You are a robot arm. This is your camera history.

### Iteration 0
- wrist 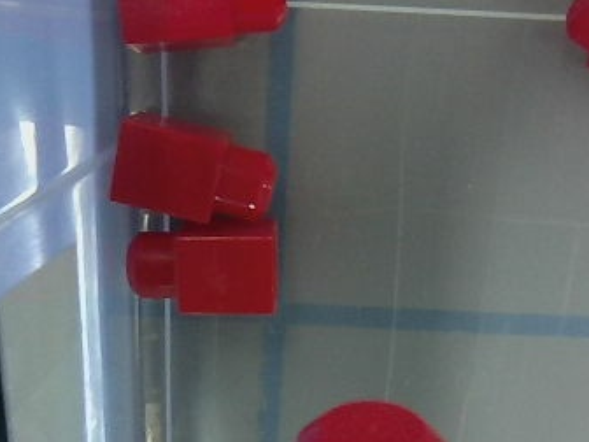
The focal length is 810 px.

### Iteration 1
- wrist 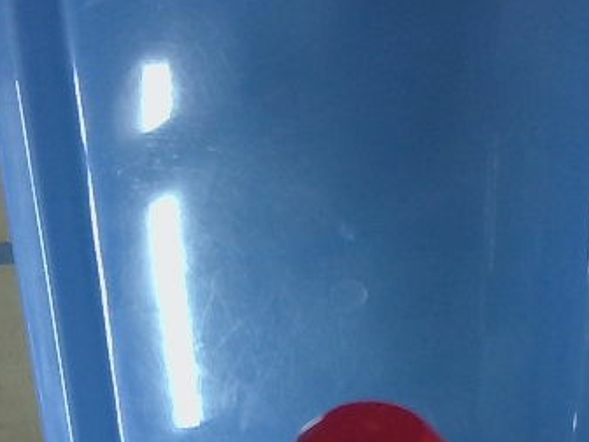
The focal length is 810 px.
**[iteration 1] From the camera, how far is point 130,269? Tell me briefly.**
Depth: 347 mm.

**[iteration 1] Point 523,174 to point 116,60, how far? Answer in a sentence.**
I get 173 mm.

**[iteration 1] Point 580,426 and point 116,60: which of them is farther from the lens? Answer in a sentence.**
My answer is point 580,426.

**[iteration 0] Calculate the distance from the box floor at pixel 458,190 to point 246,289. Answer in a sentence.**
The distance is about 100 mm.

